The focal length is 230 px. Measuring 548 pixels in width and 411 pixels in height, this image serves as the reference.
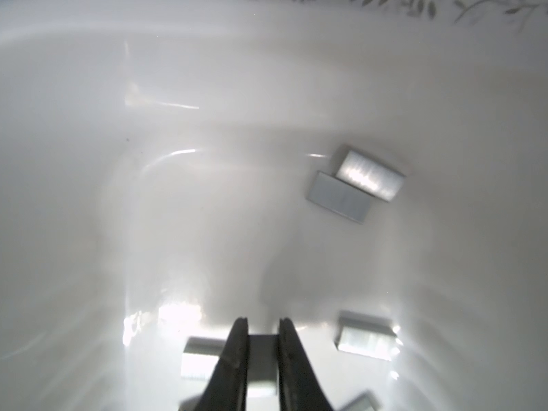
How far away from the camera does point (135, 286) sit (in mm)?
105

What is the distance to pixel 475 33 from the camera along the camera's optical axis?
4.05 inches

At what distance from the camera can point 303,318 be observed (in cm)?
11.4

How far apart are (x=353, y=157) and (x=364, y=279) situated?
0.056m

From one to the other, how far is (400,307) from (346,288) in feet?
0.097

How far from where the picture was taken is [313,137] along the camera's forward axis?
102 millimetres

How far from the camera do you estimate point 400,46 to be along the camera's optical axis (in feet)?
0.329

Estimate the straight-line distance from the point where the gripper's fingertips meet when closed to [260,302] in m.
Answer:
0.016

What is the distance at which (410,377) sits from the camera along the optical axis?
12.5cm

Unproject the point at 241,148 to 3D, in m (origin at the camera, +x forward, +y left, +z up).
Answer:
(0.097, 0.014, 0.023)

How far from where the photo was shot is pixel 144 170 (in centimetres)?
9.5

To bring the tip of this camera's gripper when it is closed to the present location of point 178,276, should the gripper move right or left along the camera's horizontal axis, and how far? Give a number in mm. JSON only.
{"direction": "left", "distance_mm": 39}

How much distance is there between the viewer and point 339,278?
4.44 inches

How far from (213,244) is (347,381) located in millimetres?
97

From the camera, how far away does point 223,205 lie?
0.101m

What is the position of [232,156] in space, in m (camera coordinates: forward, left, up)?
(0.097, 0.018, 0.020)

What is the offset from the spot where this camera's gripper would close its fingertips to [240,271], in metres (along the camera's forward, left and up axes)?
(0.012, 0.011, 0.019)

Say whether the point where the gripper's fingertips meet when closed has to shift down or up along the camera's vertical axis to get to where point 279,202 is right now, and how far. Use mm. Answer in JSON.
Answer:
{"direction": "up", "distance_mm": 49}

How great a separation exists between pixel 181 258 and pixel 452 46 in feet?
0.487

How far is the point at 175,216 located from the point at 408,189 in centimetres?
10.6

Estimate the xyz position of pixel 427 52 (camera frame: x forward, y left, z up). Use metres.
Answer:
(0.102, -0.067, 0.063)
